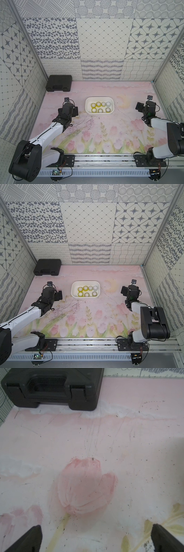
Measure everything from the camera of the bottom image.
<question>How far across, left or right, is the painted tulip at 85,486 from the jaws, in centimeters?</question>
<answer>left: 2.1 cm</answer>
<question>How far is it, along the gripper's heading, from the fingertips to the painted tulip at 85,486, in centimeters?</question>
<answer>11.7 cm</answer>
